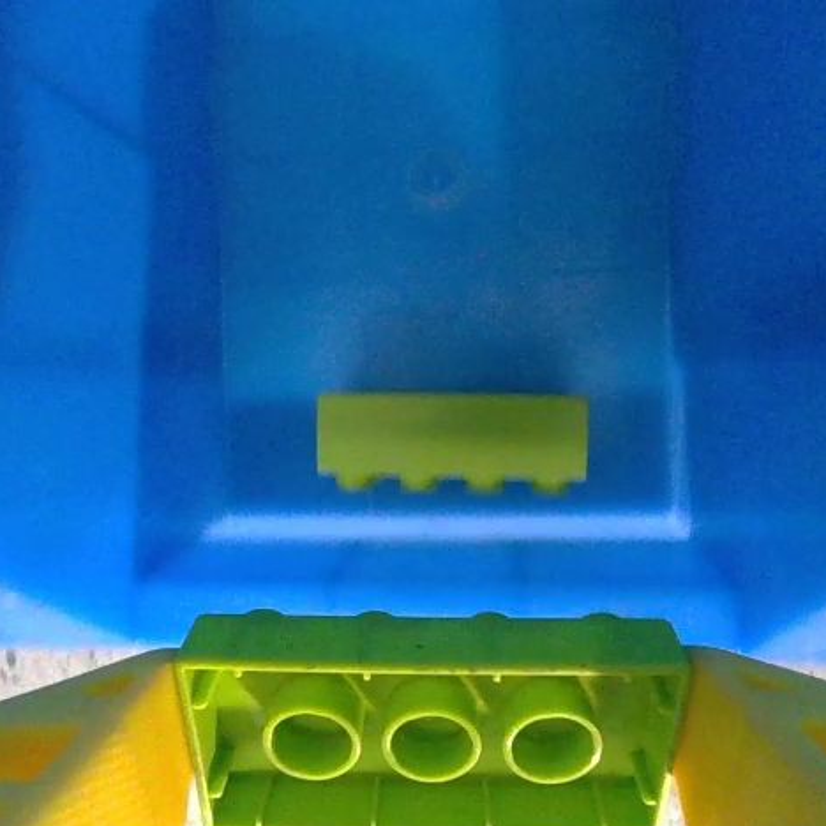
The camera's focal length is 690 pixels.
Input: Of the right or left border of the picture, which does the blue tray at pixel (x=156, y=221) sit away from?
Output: right
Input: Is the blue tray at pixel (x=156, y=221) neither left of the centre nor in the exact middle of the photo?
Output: no
